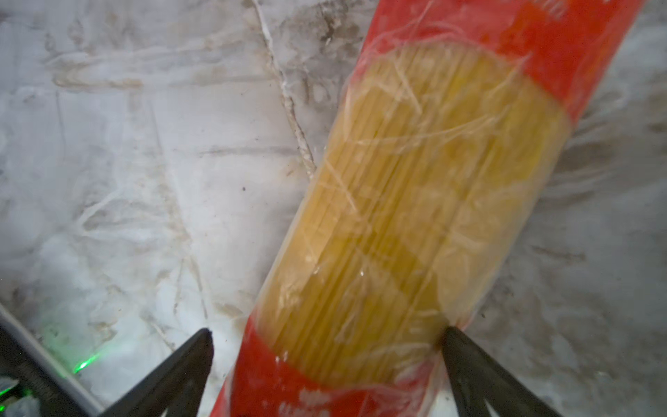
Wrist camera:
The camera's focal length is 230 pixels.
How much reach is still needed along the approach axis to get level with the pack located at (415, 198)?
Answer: Estimated 0.3 in.
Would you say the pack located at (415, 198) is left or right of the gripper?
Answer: The answer is right.
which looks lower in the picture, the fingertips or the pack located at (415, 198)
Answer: In the picture, the fingertips appear lower than the pack located at (415, 198).
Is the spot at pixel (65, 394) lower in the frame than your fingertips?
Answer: Yes.
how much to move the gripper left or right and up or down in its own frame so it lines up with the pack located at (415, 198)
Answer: Go 1.2 in right and 2.2 in up.
